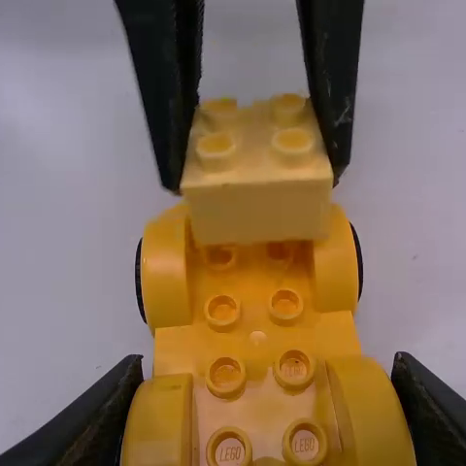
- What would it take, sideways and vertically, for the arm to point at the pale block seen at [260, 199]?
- Approximately 0.1 inches to the left and 1.7 inches up.
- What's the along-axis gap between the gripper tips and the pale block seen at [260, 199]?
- Close to 0.4 inches.
